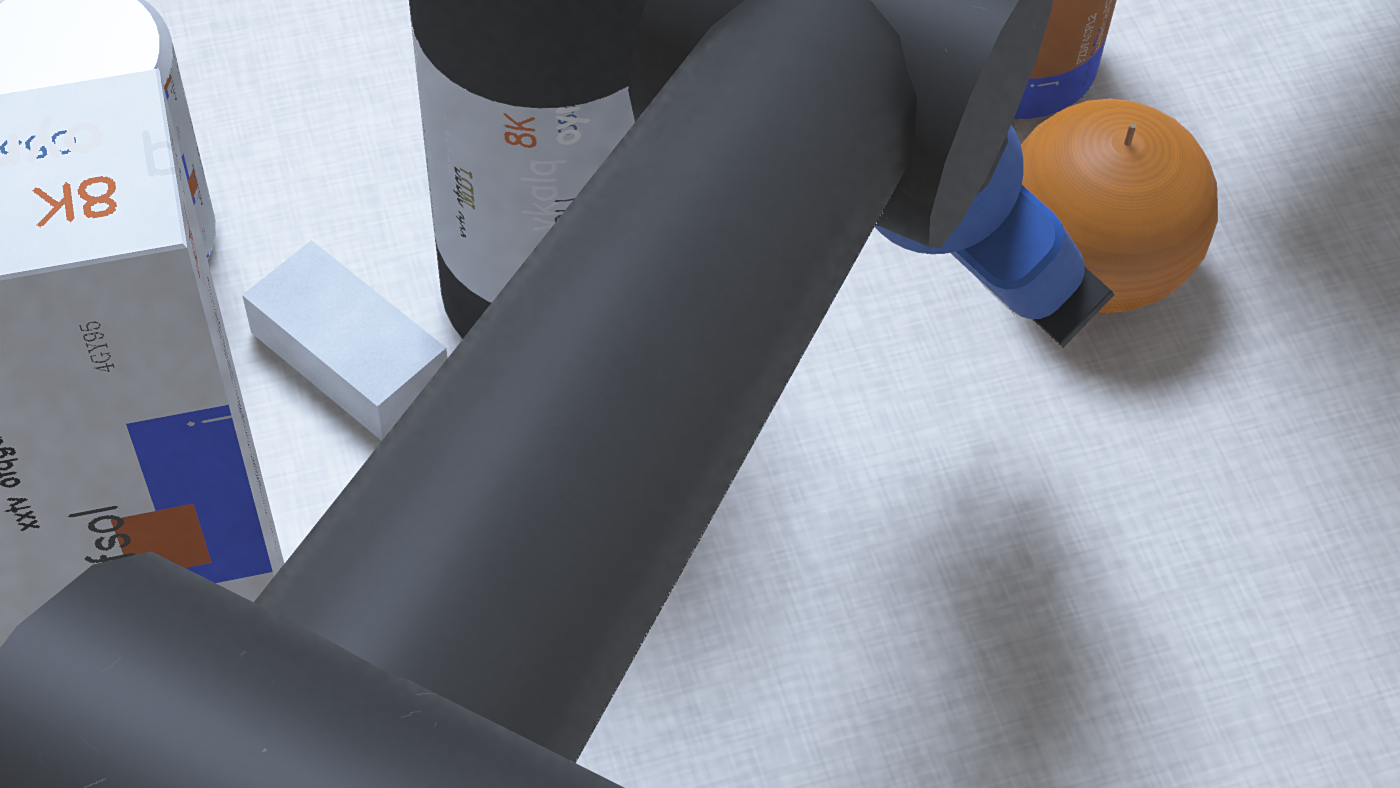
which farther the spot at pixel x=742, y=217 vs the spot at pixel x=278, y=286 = The spot at pixel x=278, y=286.
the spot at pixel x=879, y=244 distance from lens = 88.9 centimetres.
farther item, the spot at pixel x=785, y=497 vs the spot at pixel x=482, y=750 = The spot at pixel x=785, y=497.
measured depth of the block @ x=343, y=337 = 82.8 centimetres.
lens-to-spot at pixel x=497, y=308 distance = 43.3 centimetres.
